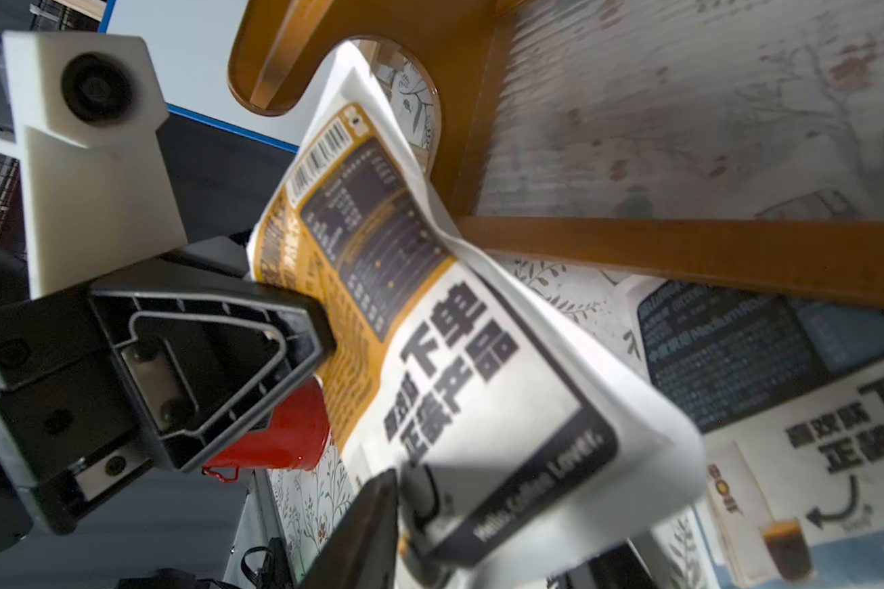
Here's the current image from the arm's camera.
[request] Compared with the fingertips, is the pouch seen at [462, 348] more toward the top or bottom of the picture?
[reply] top
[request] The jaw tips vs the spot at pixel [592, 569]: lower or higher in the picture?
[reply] higher
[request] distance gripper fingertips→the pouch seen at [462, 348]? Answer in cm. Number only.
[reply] 4.0
